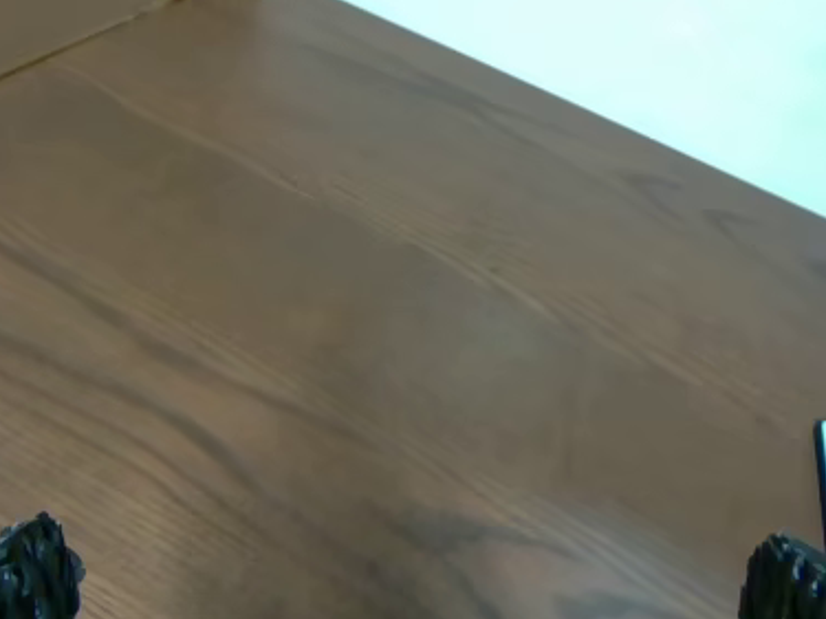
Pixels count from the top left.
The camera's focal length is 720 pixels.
- Report the distance the brown board near (258, 298) lies ahead of the fingertips along the gripper's heading. Use inches. No need to be exact. Just the number.
= 15
- Horizontal alignment with the brown board near (258, 298) requires moving which way, left or right?
= left
